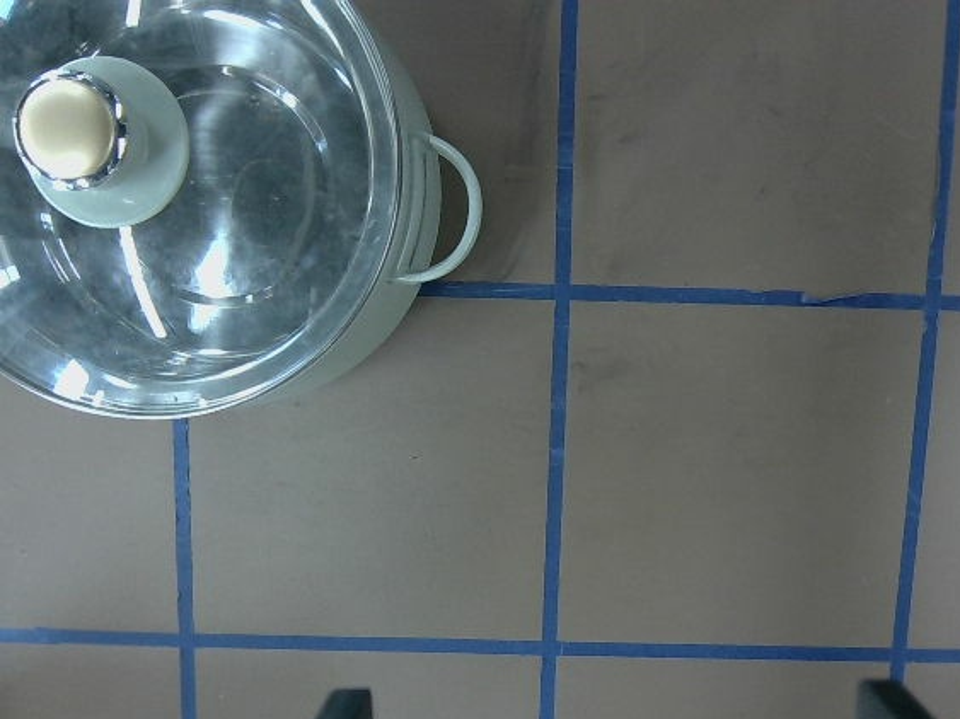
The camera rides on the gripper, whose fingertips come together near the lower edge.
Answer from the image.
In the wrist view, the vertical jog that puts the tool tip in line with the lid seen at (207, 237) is 12.3 cm up.
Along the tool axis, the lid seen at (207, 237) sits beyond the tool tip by 25.2 cm.
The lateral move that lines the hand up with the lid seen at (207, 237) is 18.6 cm left.
